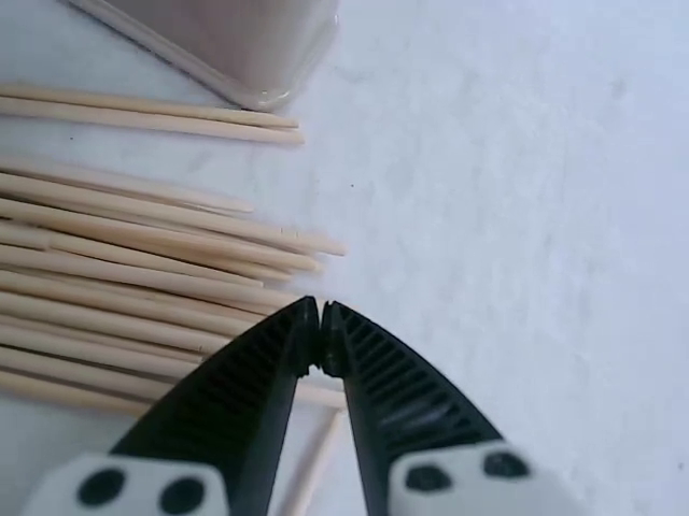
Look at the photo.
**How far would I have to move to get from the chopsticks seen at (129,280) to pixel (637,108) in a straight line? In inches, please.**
9.5 in.

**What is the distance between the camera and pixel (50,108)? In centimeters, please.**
16.8 cm.

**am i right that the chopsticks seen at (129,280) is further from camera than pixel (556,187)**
No.

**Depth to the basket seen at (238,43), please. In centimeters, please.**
16.2 cm.

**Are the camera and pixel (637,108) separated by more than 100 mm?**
Yes.

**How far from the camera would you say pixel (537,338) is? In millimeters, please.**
186 mm.

